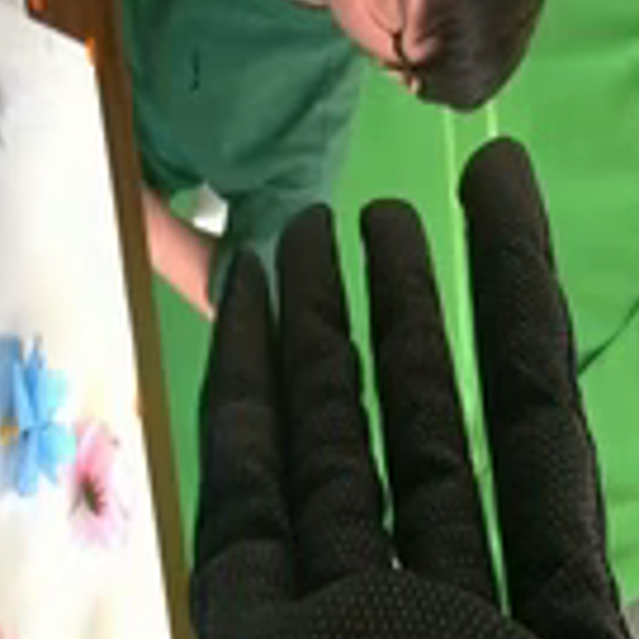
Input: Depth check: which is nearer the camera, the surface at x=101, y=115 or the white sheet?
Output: The white sheet.
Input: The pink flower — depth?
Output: About 34.9 cm.
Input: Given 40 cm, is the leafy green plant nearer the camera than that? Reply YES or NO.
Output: No leafy green plant in view, so I can't say.
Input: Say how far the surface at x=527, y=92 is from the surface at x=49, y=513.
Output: About 132.8 cm.
